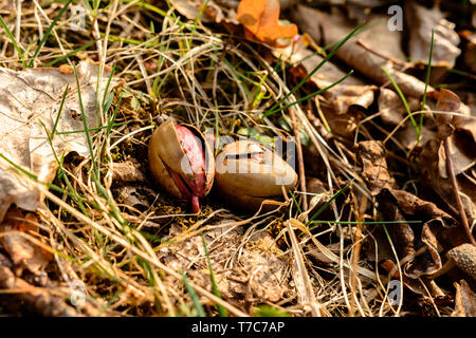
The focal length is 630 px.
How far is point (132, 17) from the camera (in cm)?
20.9
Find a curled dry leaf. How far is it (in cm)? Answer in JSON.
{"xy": [404, 212], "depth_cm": 18.0}
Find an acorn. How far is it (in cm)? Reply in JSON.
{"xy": [182, 162], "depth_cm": 16.5}
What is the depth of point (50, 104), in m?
0.17
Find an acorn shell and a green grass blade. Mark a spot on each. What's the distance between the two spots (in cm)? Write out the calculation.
Acorn shell: at (252, 174), depth ≈ 17.0 cm
Green grass blade: at (426, 83), depth ≈ 18.8 cm
Offset across the image ≈ 5.9 cm
Depth offset = 18.8 - 17.0 = 1.8 cm
Total distance = √(offset across the image² + depth offset²) = √(5.9² + 1.8²) = 6.2 cm
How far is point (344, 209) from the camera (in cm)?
18.6
